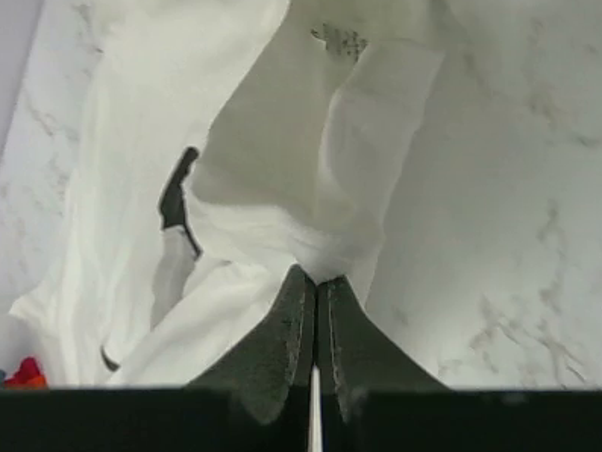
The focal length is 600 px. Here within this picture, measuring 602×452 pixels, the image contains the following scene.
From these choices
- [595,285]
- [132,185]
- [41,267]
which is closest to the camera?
[595,285]

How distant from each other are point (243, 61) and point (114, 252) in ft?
0.83

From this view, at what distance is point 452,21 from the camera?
0.24 metres

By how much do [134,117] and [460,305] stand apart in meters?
0.30

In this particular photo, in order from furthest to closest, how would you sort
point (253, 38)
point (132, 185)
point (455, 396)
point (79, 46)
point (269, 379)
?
point (79, 46) → point (132, 185) → point (253, 38) → point (269, 379) → point (455, 396)

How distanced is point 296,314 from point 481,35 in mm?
170

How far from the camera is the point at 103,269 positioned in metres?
0.54

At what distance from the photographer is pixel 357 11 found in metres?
0.26

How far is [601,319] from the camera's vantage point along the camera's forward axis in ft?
0.70

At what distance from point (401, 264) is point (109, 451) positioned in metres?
0.25

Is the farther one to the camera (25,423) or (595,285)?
(595,285)

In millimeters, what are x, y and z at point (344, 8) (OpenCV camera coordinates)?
(20, -98, 262)

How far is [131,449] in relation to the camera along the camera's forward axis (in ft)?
0.11

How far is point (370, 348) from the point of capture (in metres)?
0.09

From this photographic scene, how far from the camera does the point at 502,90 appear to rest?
0.751ft

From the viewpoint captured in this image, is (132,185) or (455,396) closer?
(455,396)

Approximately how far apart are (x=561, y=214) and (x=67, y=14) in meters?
0.49

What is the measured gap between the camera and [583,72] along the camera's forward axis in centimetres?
20.5

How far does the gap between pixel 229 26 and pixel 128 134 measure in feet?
0.54

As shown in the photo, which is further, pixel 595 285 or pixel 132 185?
pixel 132 185

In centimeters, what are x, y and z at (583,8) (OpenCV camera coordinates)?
(10.0, -7.7, 20.2)

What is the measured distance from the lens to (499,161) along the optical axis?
0.23 m

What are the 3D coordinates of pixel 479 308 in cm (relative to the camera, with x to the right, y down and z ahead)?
(7.6, 3.5, 25.1)
